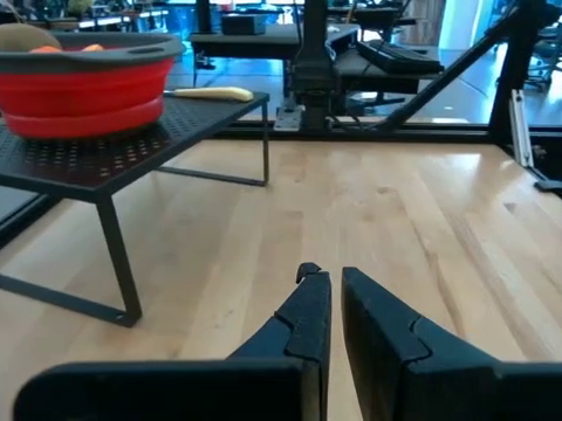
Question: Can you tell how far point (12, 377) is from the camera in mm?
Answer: 298 mm.

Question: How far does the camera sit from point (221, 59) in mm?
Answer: 1360 mm.

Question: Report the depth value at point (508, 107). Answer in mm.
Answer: 706 mm.

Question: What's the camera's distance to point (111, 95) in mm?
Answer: 324 mm.

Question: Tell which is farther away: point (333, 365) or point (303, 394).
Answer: Point (333, 365).

